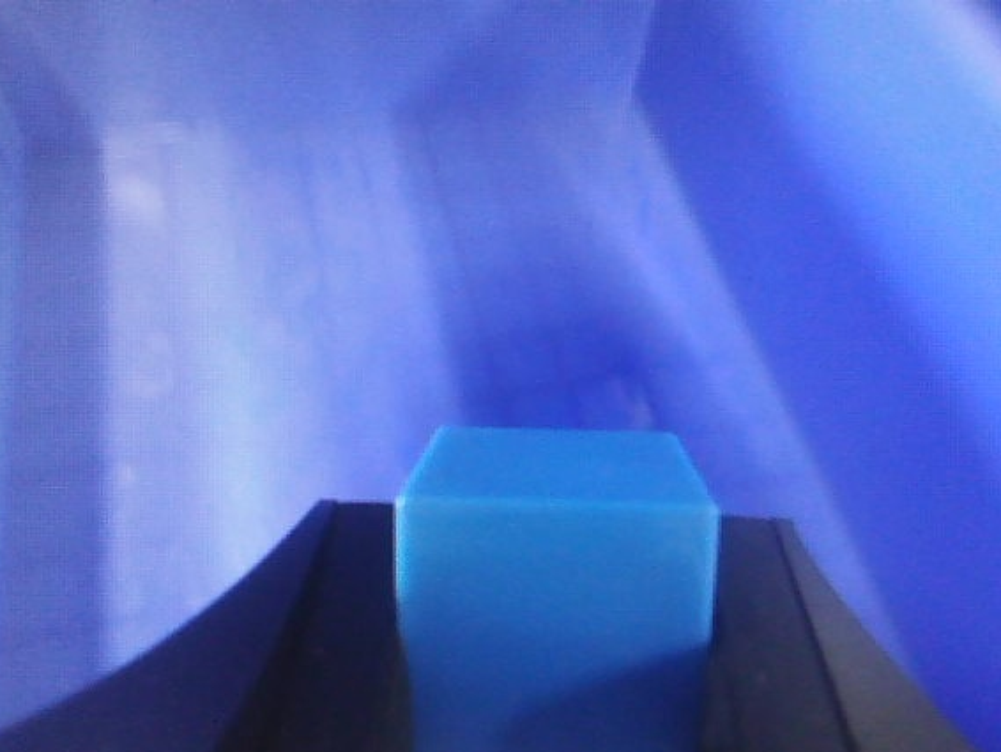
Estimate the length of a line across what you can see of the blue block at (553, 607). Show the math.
True size ≈ 3.2 cm
Edges: (399, 606), (712, 610)
Size in pixels = sqrt((712 - 399)^2 + (610 - 606)^2) = 313 px
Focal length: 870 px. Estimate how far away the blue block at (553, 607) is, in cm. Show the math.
Distance from the camera = focal length * true size / size in pixels = 870 * 3.2 / 313 = 8.9 cm
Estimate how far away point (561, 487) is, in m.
0.093
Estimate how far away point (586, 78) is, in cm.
44.5
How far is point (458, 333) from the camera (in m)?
0.371
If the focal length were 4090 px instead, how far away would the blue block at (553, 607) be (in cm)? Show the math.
Distance from the camera = focal length * true size / size in pixels = 4090 * 3.2 / 313 = 41.8 cm
